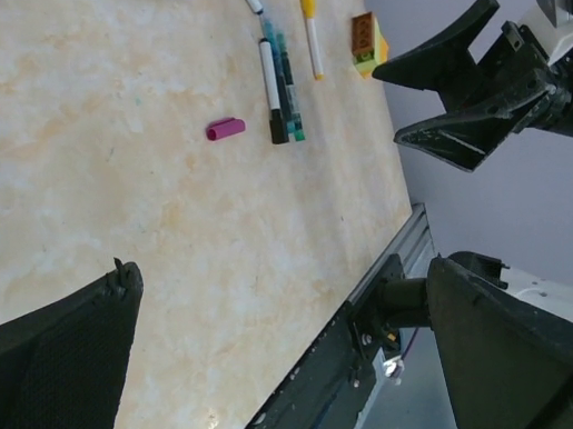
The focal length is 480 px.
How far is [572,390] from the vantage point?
0.07 metres

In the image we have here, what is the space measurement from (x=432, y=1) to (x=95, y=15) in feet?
2.08

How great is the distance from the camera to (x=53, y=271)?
0.26m

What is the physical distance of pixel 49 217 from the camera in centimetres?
25.9

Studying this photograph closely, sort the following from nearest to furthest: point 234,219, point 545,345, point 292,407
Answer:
point 545,345 < point 234,219 < point 292,407

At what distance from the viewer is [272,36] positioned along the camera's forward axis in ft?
1.57

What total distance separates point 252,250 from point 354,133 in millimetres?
300

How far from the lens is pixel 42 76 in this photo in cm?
26.5

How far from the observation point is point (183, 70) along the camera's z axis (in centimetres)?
36.7

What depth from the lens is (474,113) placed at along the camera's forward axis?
1.264ft

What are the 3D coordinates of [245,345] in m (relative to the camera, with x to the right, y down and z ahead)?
(-0.033, 0.106, 0.390)

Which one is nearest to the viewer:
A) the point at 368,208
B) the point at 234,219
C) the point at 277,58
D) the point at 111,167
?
the point at 111,167

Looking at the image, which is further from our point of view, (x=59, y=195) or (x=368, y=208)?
(x=368, y=208)

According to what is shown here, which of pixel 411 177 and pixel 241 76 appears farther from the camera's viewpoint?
pixel 411 177

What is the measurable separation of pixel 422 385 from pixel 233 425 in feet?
1.55

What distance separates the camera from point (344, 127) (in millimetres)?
623

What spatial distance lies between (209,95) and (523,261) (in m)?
0.68

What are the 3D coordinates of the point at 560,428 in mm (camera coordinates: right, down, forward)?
(44, 34, 77)

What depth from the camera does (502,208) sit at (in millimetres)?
833

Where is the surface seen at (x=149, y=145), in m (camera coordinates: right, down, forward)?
(-0.094, -0.048, 0.328)

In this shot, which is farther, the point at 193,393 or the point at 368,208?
the point at 368,208

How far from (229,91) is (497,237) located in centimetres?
62.6

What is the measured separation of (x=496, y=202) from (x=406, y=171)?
16.4 centimetres
